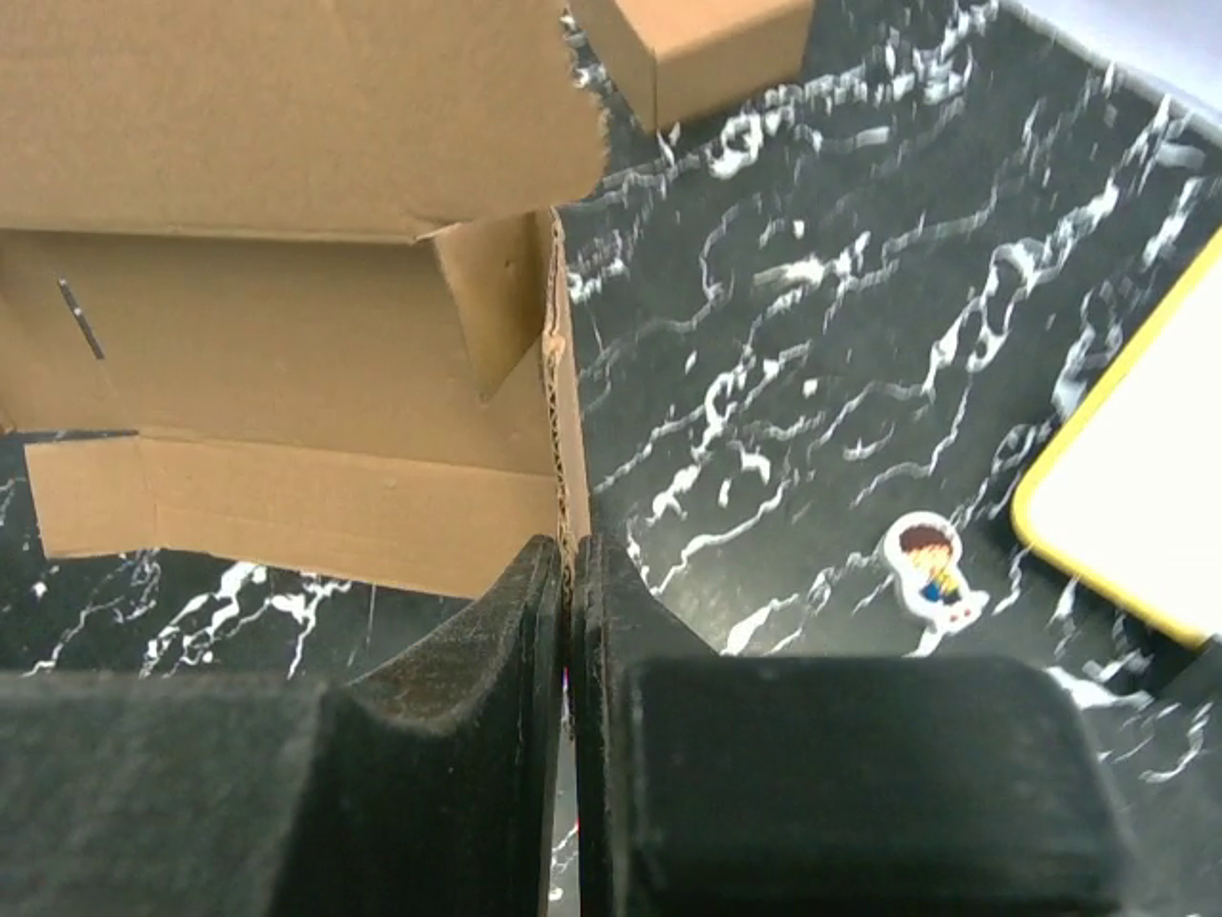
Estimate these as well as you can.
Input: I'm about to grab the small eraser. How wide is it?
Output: The span of the small eraser from edge to edge is 2.9cm.
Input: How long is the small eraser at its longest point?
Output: The longest side of the small eraser is approximately 5.2cm.
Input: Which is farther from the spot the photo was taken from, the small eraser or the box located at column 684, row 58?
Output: Depth comparison of the small eraser and the box located at column 684, row 58: the farther is the box.
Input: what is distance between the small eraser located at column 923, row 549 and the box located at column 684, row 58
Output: From the small eraser located at column 923, row 549 to the box located at column 684, row 58 it is 26.6cm.
